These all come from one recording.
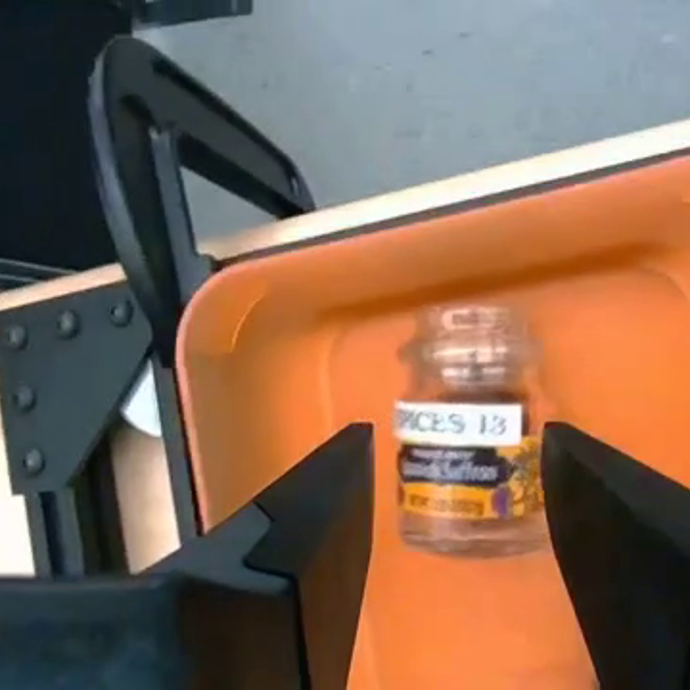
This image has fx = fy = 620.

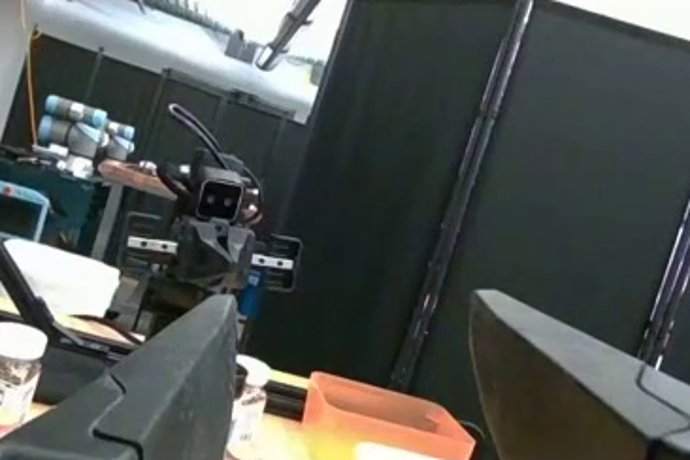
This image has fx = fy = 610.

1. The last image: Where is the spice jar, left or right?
left
